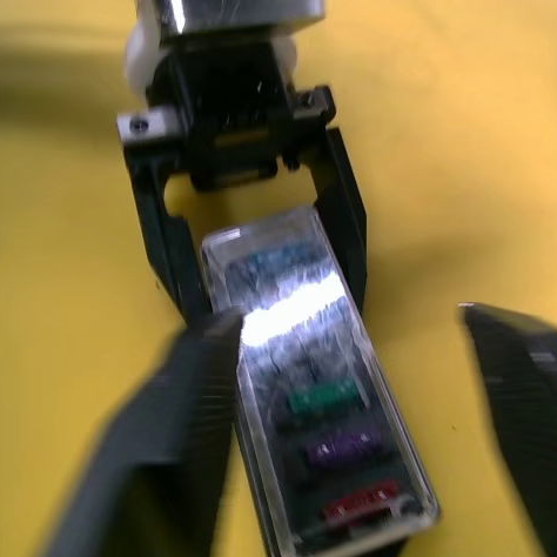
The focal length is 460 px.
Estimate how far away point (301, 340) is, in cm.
13.1
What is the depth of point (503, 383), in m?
0.087
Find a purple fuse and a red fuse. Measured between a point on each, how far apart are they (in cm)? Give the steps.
Purple fuse: pixel (334, 451), depth: about 11.6 cm
Red fuse: pixel (366, 502), depth: about 11.1 cm
Offset in the image plane: about 1.3 cm
Depth offset = 11.6 - 11.1 = 0.5 cm
Distance = sqrt(offset in the image plane^2 + depth offset^2) = sqrt(1.3^2 + 0.5^2) = 1.4 cm
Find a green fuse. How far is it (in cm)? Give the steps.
Position in the image: (321, 398)
Edge pixels: (289, 406), (358, 389)
Size in pixels = sqrt((358 - 289)^2 + (406 - 389)^2) = 71 px
Real size: about 1.9 cm
Depth = focal length * real size / size in pixels = 460 * 1.9 / 71 = 12.3 cm
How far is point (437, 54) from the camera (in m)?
0.274
